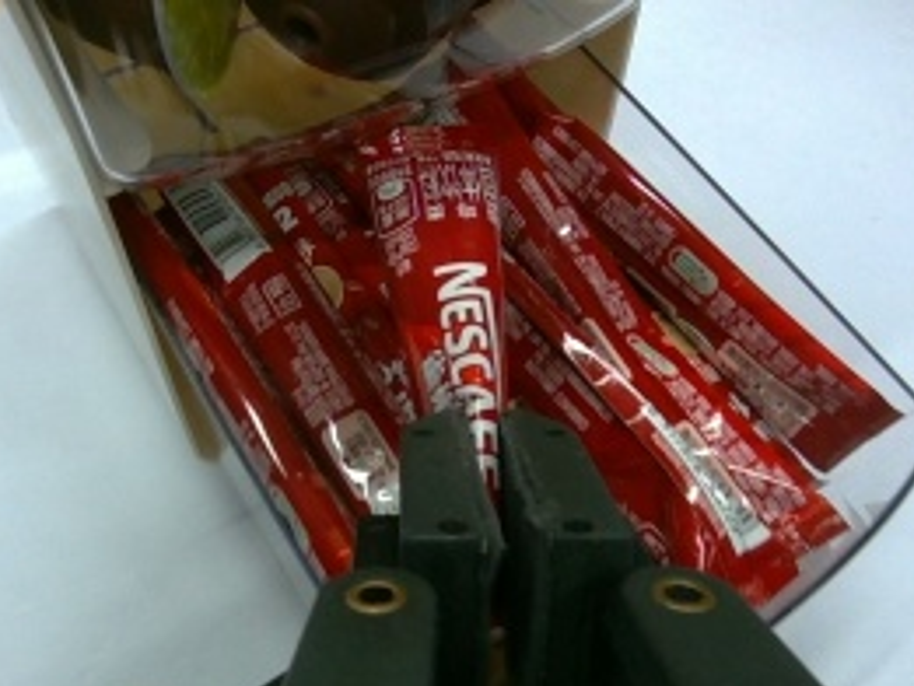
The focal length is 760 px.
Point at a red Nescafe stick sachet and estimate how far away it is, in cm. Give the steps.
Pixel: (824, 411)
Endpoints: (505, 90), (857, 442)
Span in the image = sqrt((857 - 505)^2 + (442 - 90)^2) = 498 px
True span: about 11.6 cm
Depth = focal length * true span / span in the image = 760 * 11.6 / 498 = 17.7 cm
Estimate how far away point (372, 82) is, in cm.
13.8
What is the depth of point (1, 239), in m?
0.273
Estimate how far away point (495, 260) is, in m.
0.132
